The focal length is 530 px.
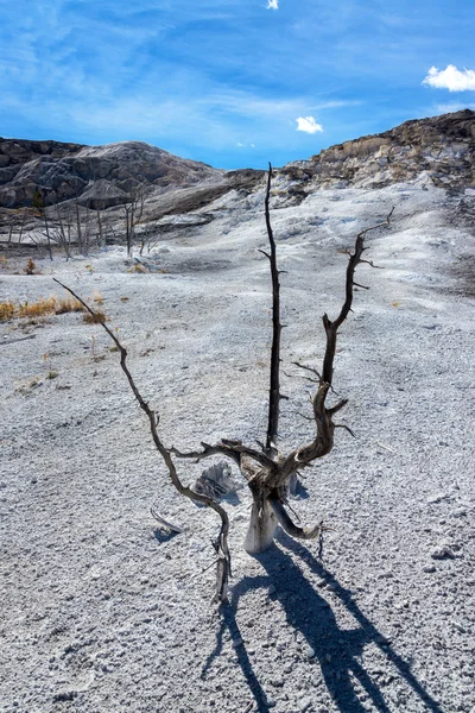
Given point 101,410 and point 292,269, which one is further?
point 292,269

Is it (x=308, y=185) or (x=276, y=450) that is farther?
(x=308, y=185)

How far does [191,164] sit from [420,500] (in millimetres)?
72845

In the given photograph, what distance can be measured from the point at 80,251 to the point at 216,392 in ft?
64.4

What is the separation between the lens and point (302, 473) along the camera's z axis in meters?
4.82

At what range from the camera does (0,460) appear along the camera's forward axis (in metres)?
5.78

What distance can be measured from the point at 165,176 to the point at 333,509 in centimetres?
6180

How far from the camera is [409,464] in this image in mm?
4969

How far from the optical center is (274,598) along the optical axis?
3.34m

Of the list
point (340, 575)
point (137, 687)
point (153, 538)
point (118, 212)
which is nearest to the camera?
point (137, 687)

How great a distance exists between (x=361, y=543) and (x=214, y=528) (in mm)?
1126

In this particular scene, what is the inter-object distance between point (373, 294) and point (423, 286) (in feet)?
6.84

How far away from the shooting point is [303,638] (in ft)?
9.91

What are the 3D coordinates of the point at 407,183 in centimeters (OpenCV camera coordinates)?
(913, -925, 2819)

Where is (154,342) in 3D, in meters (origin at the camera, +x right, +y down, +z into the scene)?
(-1.50, -0.25, 9.59)

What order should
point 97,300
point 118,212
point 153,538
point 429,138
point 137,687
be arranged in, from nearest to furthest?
point 137,687
point 153,538
point 97,300
point 429,138
point 118,212

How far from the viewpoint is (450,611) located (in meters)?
3.14

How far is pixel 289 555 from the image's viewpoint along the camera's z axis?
369 cm

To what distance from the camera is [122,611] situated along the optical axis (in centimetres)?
344

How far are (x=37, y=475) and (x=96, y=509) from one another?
43.6 inches

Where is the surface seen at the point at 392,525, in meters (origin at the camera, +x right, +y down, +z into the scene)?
(1.17, 1.28, 3.97)

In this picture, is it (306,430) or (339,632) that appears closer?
(339,632)

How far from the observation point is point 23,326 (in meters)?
11.3
